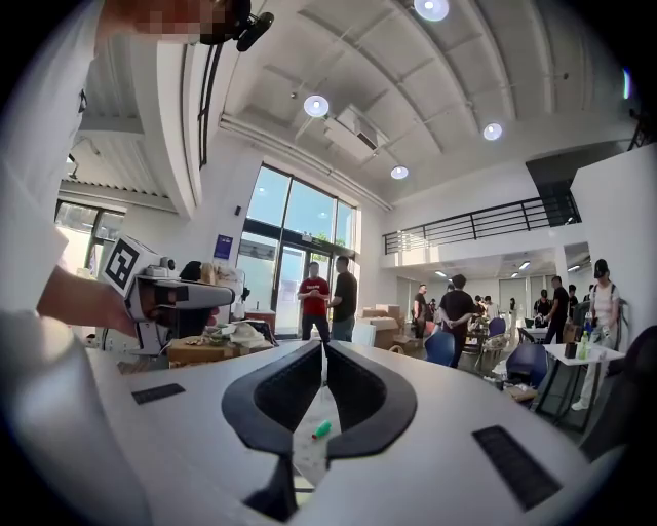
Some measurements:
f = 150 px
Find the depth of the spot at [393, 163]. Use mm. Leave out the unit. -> 4690
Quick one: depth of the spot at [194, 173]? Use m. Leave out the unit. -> 1.602
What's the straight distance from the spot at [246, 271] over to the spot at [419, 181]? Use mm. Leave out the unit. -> 6019
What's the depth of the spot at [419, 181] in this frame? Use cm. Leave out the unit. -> 457.9
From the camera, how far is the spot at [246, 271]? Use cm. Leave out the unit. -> 316.4
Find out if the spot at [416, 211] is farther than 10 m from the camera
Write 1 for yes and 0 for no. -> 0
